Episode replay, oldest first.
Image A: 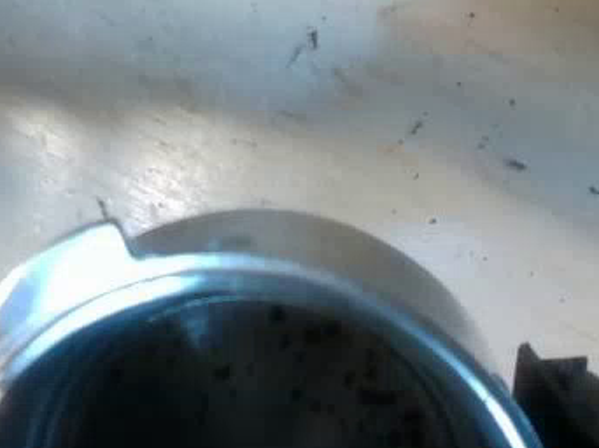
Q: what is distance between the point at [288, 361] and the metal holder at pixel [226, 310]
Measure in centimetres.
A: 0.9 centimeters.
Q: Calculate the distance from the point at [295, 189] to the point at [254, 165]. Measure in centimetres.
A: 1.1 centimeters.
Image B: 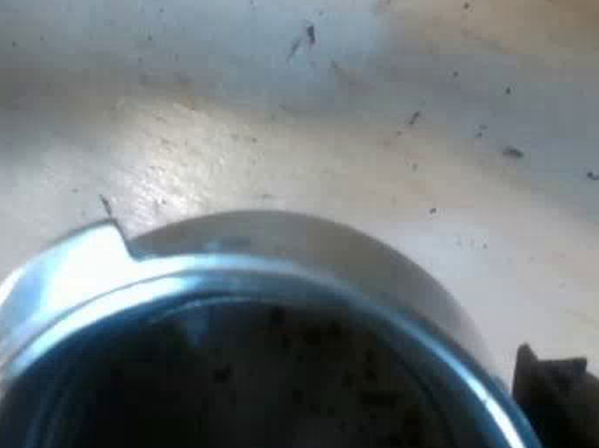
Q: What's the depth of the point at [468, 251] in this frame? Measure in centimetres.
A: 24.9 centimeters.
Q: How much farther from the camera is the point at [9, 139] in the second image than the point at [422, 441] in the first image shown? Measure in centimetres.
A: 14.3 centimeters.
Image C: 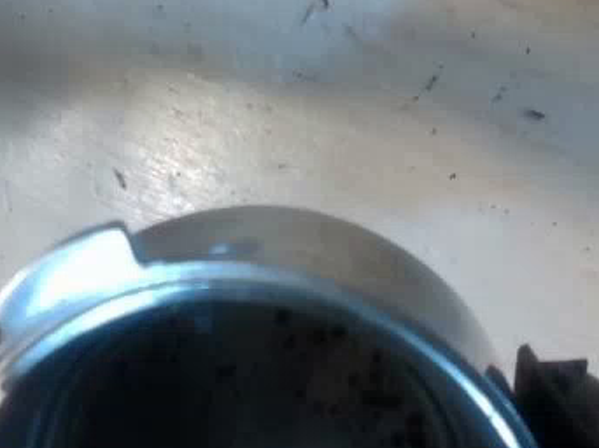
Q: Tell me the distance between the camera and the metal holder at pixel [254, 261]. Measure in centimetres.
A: 9.7 centimeters.
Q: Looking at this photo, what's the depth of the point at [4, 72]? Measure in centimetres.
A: 25.5 centimeters.
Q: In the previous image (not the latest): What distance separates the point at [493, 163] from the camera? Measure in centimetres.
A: 24.4 centimeters.
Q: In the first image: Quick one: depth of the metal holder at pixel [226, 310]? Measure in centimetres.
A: 11.5 centimeters.
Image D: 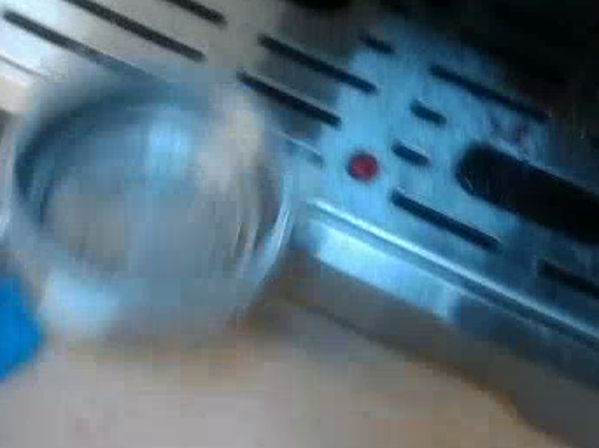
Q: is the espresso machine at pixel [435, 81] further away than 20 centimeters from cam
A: Yes.
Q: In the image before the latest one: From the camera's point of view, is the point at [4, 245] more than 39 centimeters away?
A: No.
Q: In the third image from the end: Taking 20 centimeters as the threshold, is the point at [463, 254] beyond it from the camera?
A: Yes.
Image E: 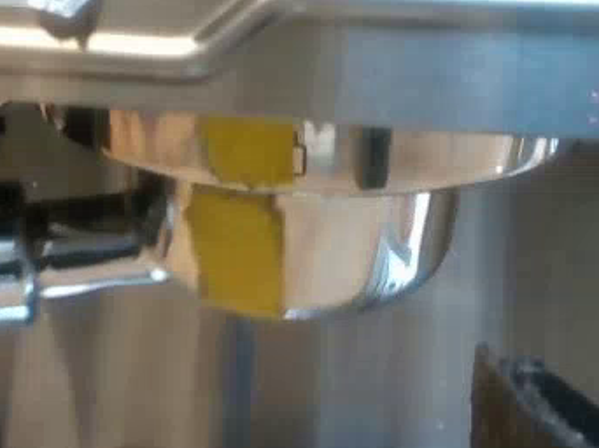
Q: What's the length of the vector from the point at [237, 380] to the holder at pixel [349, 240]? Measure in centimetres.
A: 11.6 centimeters.
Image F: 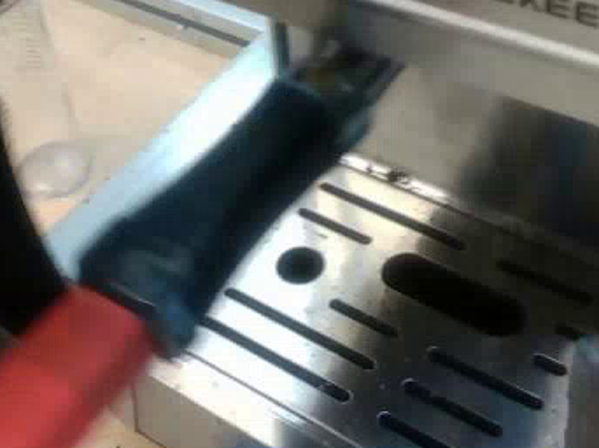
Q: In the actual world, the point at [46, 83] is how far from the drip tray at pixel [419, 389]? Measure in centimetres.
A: 23.5 centimeters.
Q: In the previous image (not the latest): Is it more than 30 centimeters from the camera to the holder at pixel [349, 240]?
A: No.
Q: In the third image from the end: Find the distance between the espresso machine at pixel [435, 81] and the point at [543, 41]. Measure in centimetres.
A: 4.0 centimeters.
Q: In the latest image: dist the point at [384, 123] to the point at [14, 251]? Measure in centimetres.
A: 22.3 centimeters.
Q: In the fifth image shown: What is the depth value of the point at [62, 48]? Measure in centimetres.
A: 12.1 centimeters.
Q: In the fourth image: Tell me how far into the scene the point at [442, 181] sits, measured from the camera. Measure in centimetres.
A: 34.7 centimeters.
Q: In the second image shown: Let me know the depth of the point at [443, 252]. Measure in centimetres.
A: 25.0 centimeters.
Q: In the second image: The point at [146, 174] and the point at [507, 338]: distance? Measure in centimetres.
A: 9.4 centimeters.
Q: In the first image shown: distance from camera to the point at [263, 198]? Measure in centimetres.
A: 25.1 centimeters.
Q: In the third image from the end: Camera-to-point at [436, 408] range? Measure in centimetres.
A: 37.9 centimeters.
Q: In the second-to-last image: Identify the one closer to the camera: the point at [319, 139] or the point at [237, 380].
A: The point at [319, 139].
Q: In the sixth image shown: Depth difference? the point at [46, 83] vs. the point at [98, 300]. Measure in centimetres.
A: 26.3 centimeters.
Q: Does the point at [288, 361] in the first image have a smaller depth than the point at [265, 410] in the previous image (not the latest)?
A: Yes.
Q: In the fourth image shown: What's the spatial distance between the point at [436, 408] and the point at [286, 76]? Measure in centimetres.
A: 12.8 centimeters.
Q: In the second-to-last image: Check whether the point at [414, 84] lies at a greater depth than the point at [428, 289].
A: No.
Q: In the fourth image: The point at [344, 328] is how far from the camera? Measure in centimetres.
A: 38.5 centimeters.
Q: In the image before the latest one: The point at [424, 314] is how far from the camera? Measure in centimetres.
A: 26.0 centimeters.
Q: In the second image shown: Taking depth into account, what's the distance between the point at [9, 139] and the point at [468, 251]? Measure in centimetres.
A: 11.4 centimeters.
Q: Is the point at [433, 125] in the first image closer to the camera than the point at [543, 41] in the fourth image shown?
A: Yes.
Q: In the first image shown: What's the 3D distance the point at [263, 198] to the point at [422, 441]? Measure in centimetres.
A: 13.8 centimeters.
